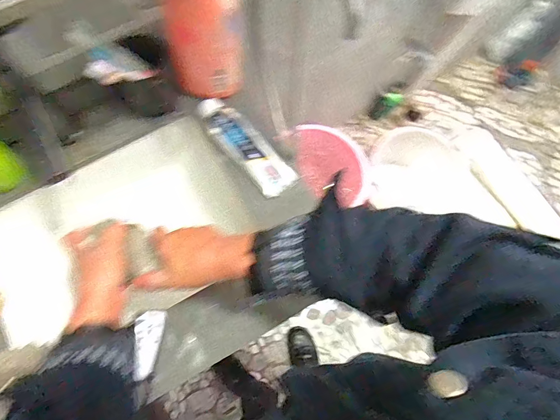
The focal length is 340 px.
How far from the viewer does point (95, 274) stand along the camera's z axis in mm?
357

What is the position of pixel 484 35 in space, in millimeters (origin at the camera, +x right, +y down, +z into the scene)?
(775, -669, 1382)

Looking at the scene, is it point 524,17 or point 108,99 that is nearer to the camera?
point 108,99

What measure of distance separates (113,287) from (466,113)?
1467 millimetres

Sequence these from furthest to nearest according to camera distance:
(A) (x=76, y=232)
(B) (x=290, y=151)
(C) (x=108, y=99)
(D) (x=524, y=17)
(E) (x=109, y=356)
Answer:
(D) (x=524, y=17) > (B) (x=290, y=151) > (C) (x=108, y=99) > (A) (x=76, y=232) > (E) (x=109, y=356)

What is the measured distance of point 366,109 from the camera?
1.307 metres

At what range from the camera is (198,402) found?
1.103m

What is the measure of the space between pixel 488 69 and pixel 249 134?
1342 mm

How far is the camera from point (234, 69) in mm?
518

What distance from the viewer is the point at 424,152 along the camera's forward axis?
3.991ft

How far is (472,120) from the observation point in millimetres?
1406

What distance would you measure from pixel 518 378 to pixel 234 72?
0.492m

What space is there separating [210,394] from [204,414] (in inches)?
2.38

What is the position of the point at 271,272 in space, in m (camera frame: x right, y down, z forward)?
(-0.010, 0.061, 0.334)

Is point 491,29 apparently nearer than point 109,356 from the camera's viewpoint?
No

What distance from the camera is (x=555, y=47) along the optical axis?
1.372 meters

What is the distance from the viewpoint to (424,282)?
270 mm

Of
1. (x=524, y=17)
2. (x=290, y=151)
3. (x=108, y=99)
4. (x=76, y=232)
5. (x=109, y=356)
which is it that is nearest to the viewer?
(x=109, y=356)

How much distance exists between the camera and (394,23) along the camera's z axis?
0.969 metres

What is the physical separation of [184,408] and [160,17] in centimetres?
111.8

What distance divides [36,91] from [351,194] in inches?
34.85

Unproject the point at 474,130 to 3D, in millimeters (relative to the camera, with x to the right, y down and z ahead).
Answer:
(749, -310, 1405)

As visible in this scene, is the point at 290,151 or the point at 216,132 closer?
the point at 216,132
